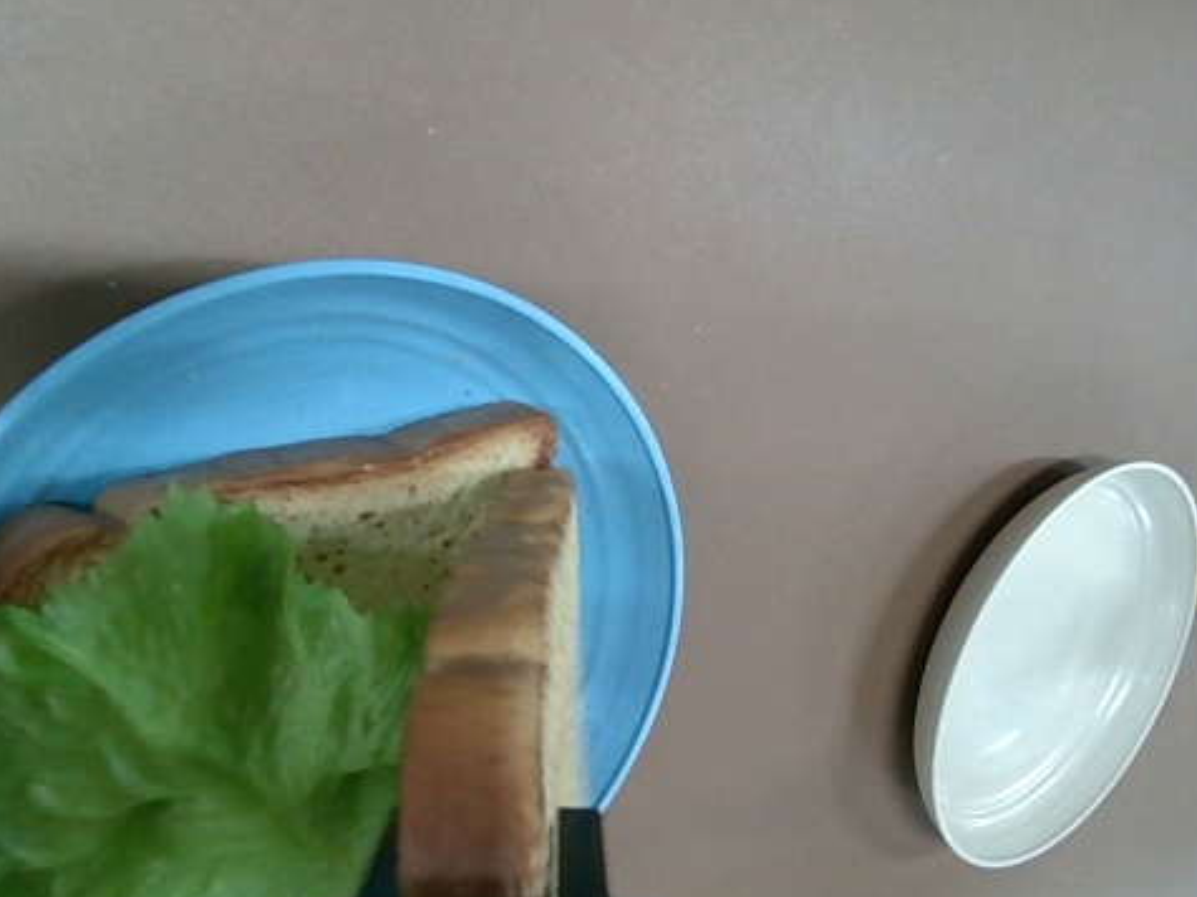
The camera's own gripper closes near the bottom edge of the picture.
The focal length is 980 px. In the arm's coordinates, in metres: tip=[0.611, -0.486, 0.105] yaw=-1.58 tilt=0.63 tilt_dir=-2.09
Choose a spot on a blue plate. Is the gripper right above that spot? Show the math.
Blue plate: at (323, 346)
Spot straight below the gripper: (339, 671)
Error right in the image ≈ 0.015 m
Error up in the image ≈ 0.067 m
Image right, in the arm's axes = (cos(yaw), sin(yaw)) = (cos(-1.58), sin(-1.58)) = (-0.009, -1.000)
Image up, in the arm's axes = (-sin(yaw), cos(yaw)) = (1.000, -0.009)
Move = error right * image right + error up * image up = 0.015 * (-0.009, -1.000) + 0.067 * (1.000, -0.009) = (0.067, -0.016) m
Goal = tip + move = (0.611, -0.486) + (0.067, -0.016) = (0.678, -0.502) m
Distance to move = sqrt(0.067^2 + (-0.016)^2) = 0.069 m
Lined up (within 0.02 m)? 0.069 >= 0.02, so no
